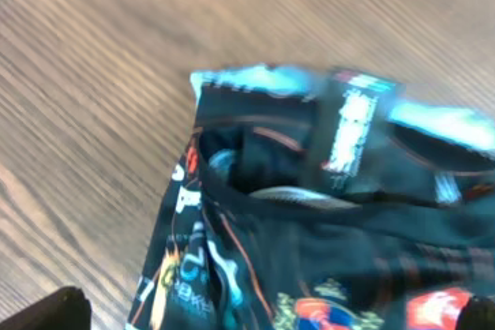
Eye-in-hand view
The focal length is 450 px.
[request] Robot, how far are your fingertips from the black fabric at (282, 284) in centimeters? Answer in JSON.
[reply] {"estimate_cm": 8.5}
